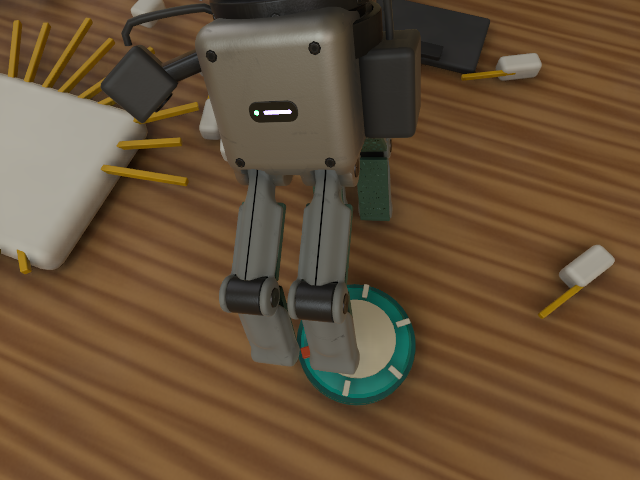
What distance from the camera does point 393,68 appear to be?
169 mm

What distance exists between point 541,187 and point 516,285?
8.0cm

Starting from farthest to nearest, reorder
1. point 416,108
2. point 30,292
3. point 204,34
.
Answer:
point 30,292 > point 416,108 > point 204,34

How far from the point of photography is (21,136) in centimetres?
32.4

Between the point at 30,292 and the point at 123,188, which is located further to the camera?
the point at 123,188

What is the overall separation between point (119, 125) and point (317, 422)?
246 millimetres

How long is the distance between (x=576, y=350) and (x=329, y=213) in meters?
0.195

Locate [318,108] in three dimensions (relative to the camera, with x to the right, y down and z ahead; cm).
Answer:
(-0.1, -4.7, 16.0)

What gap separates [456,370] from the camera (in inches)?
10.63

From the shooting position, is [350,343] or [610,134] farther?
[610,134]

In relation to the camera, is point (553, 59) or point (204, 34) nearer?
point (204, 34)

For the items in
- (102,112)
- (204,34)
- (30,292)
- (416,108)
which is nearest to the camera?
(204,34)

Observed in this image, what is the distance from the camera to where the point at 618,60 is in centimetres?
37.0

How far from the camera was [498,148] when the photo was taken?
0.337 m

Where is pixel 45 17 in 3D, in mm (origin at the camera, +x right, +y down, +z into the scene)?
(-252, -205, 413)

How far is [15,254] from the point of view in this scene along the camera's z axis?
289mm

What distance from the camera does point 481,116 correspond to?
350 millimetres

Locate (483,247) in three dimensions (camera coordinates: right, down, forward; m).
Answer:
(0.110, 0.005, 0.303)

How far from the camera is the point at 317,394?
26.7 centimetres

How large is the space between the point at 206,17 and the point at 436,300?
0.321 meters

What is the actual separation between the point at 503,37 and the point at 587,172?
14.3 cm

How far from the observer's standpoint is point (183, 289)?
297 mm

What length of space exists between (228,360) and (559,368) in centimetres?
20.0
